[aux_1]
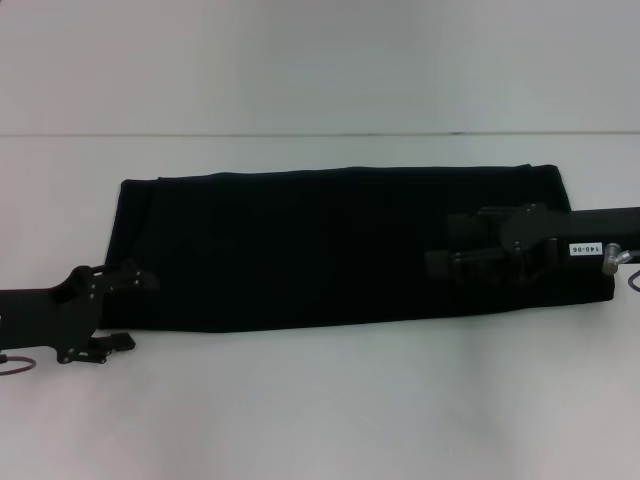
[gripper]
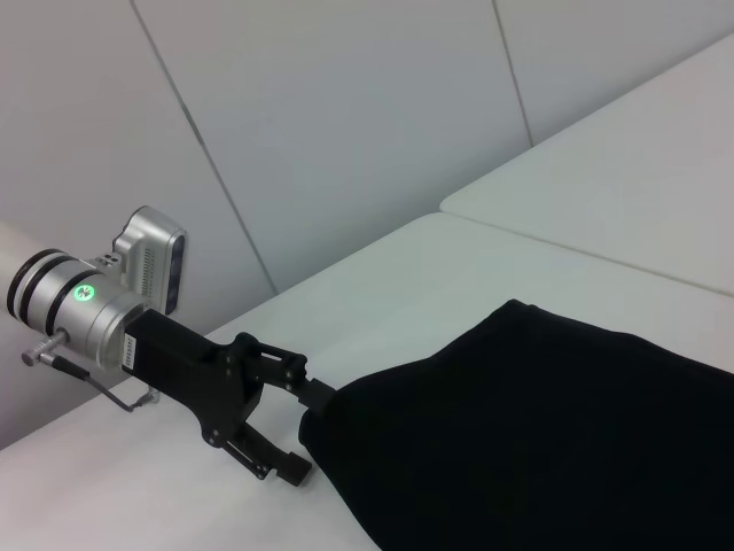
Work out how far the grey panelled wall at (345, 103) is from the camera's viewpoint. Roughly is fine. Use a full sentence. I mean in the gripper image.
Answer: The distance between the camera and the grey panelled wall at (345, 103) comes out to 32 inches.
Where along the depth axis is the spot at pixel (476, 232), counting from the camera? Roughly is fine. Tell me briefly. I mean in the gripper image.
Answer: The depth of the spot at pixel (476, 232) is 29 inches.
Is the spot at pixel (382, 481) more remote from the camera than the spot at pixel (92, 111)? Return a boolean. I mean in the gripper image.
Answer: false
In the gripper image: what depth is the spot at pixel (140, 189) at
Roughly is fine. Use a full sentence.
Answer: Relative to the camera, the spot at pixel (140, 189) sits at a depth of 30 inches.
